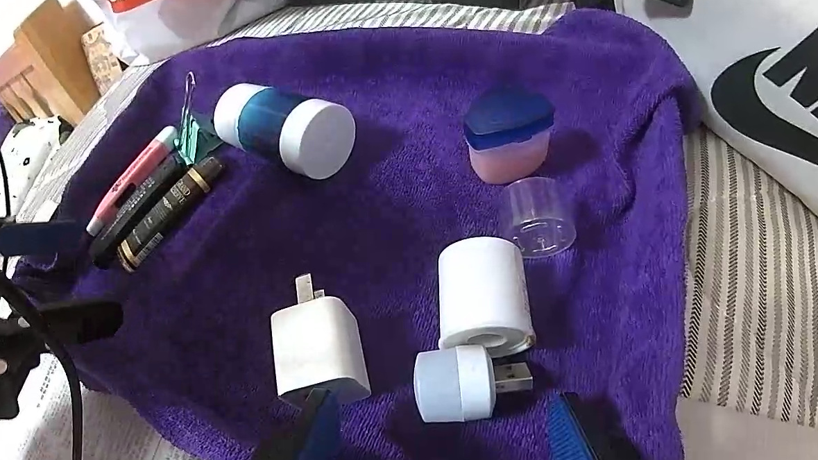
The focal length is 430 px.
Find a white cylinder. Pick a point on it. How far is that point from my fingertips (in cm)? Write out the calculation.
Where the fingertips would meet: pixel (449, 407), depth ~ 12.9 cm
White cylinder: pixel (485, 298), depth ~ 12.4 cm
Ahead = object depth - fingertip depth = 12.4 - 12.9 = -0.5 cm
Right of the fingertips ~ 1.1 cm
Down from the fingertips ~ -3.4 cm
Total distance = sqrt(ahead**2 + right**2 + down**2) = sqrt((-0.5)**2 + 1.1**2 + (-3.4)**2) = 3.6 cm
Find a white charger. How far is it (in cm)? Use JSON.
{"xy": [316, 345], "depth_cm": 12.5}
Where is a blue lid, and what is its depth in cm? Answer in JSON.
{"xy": [508, 136], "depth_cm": 15.2}
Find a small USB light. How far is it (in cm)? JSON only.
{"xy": [458, 383], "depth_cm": 12.3}
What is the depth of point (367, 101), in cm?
21.4
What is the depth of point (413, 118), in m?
0.20
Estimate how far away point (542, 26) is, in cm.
24.2
